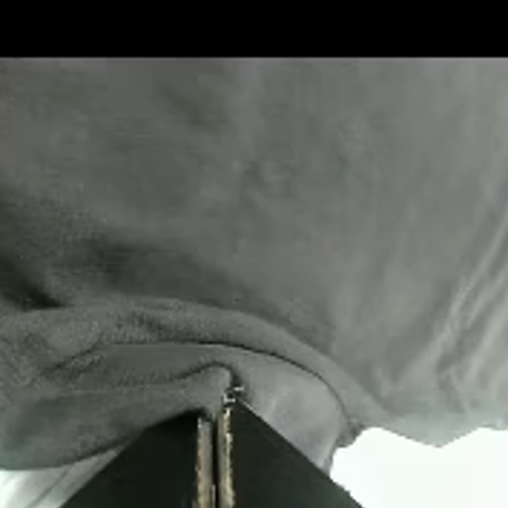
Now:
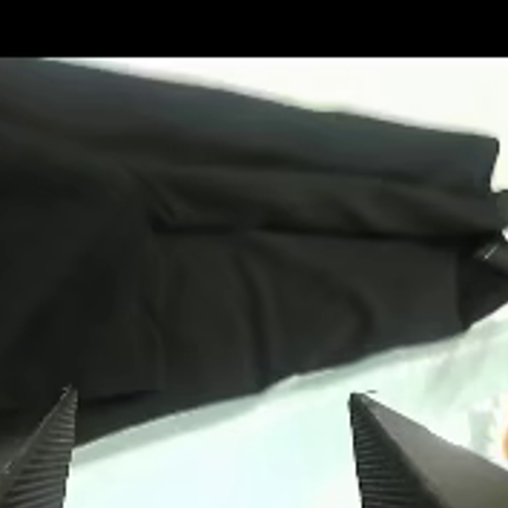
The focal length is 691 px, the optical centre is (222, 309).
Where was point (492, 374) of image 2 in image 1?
out of view
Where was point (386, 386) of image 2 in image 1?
out of view
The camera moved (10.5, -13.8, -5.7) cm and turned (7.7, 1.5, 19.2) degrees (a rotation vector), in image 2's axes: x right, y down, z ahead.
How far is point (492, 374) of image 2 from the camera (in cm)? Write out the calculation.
In image 1: out of view, so can't triangulate
Depth by eye ≈ 65.8 cm
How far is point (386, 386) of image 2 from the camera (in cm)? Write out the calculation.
In image 1: out of view, so can't triangulate
Depth by eye ≈ 52.4 cm
